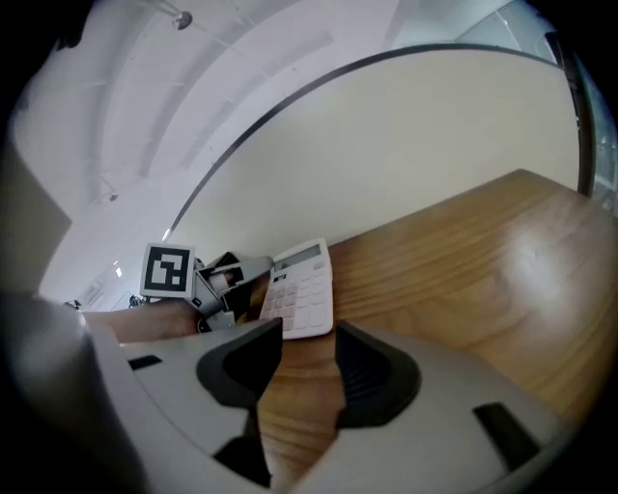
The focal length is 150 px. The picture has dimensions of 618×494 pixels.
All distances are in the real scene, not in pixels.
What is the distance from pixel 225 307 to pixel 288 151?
0.857ft

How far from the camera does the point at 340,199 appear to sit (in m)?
0.246

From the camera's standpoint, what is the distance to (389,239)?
0.719 ft

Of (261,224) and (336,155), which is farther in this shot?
(261,224)

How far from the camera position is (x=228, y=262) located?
345mm

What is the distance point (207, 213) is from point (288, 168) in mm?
232

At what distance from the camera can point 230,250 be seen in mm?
357

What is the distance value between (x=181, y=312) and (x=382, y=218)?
1.101 feet

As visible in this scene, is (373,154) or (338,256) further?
(338,256)

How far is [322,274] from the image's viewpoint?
0.202m

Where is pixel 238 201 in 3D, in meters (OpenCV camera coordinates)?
(-0.148, -0.094, 0.276)

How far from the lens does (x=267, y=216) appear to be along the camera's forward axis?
0.940 ft

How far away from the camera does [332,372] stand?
11.3cm

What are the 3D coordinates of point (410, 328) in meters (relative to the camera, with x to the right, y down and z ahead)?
(0.093, 0.076, 0.109)

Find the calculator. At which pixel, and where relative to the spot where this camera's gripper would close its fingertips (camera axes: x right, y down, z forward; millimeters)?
[301,288], offset (-6, 8, 97)

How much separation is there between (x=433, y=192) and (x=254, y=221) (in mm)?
352

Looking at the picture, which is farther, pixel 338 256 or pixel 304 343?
pixel 338 256

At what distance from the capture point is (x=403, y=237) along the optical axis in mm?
204
